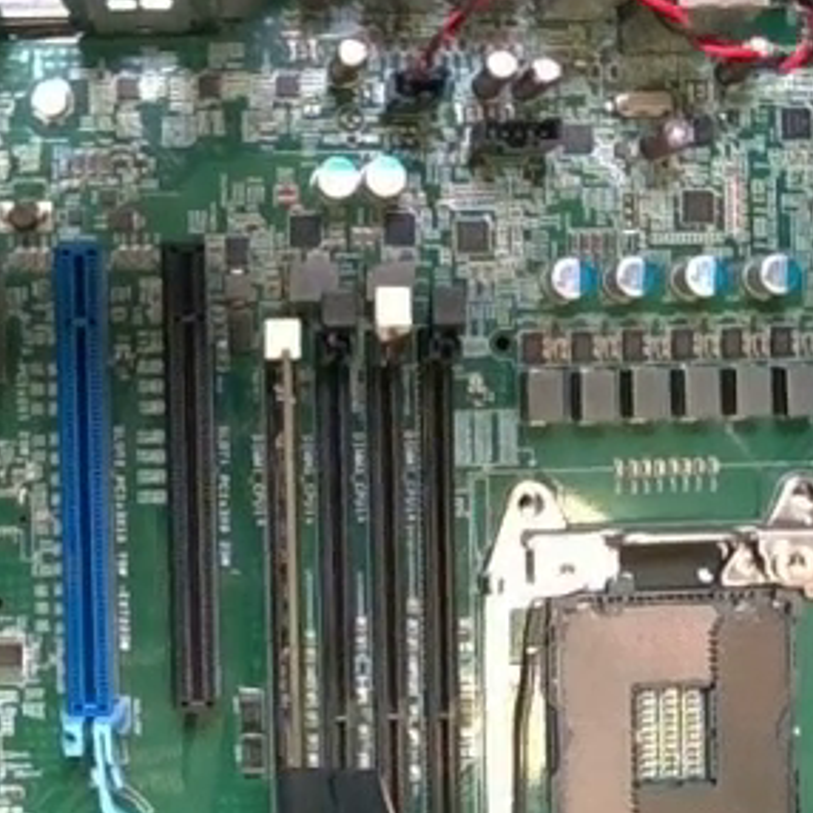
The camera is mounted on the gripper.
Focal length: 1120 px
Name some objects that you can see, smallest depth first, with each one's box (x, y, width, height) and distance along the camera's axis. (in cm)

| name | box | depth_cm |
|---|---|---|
| cylindrical capacitor | [469, 48, 51, 54] | 21.4 |
| black PCIe slot | [162, 239, 57, 475] | 21.5 |
| cylindrical capacitor | [512, 57, 51, 45] | 21.5 |
| black PCIe slot | [316, 327, 42, 441] | 21.7 |
| cylindrical capacitor | [361, 154, 48, 51] | 21.7 |
| cylindrical capacitor | [549, 256, 45, 48] | 21.8 |
| cylindrical capacitor | [671, 253, 54, 48] | 21.9 |
| cylindrical capacitor | [742, 253, 60, 48] | 21.9 |
| black PCIe slot | [367, 338, 42, 475] | 22.1 |

